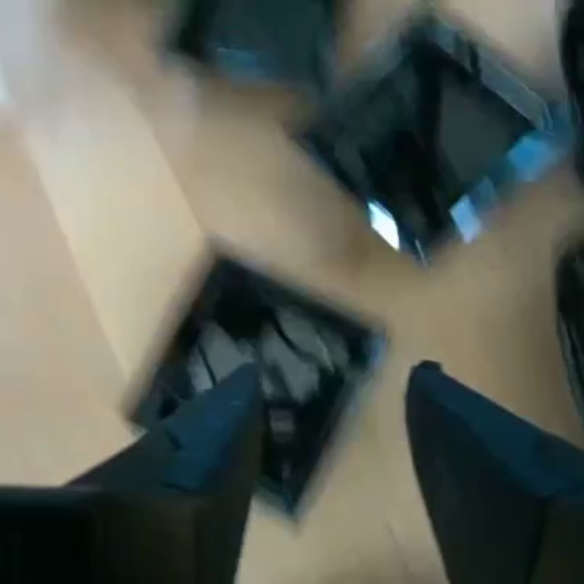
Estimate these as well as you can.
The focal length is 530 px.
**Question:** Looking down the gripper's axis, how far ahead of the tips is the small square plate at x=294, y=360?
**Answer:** Around 4.7 centimetres

